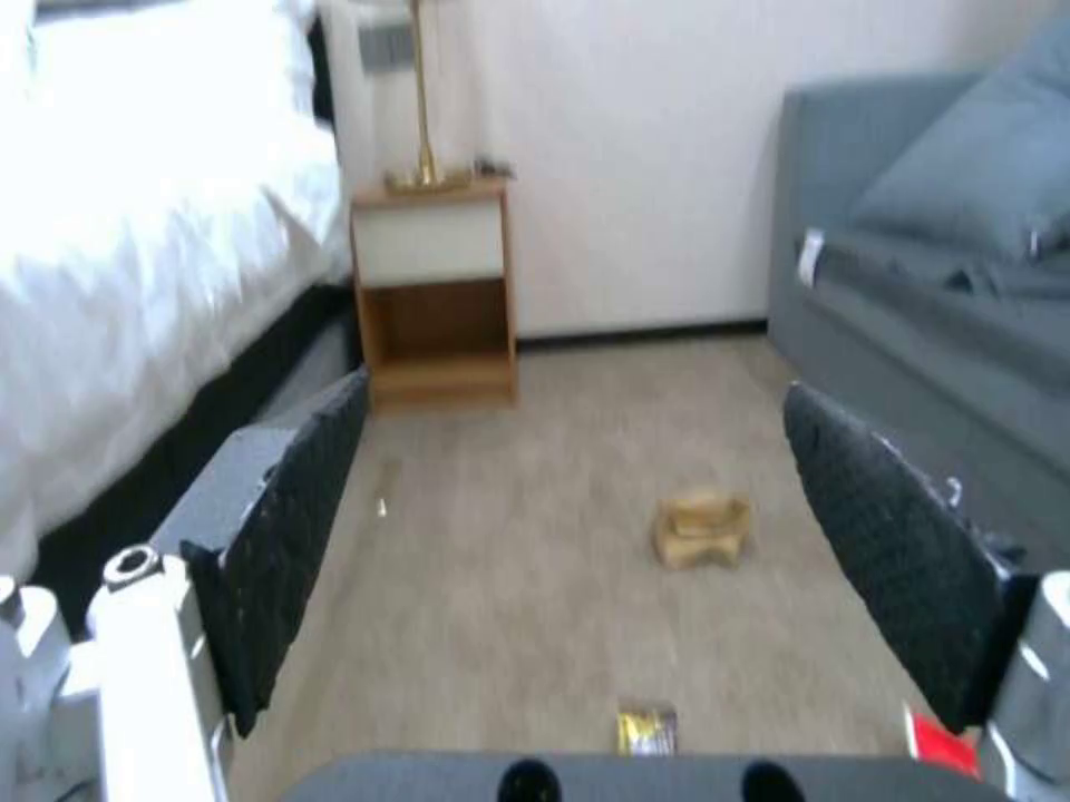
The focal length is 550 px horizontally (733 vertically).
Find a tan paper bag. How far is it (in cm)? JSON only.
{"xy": [701, 530], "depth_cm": 96.1}
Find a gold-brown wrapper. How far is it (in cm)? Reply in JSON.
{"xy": [648, 726], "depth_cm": 69.3}
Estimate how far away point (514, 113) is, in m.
1.59
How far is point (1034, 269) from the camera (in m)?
0.97
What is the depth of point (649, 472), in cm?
119.8
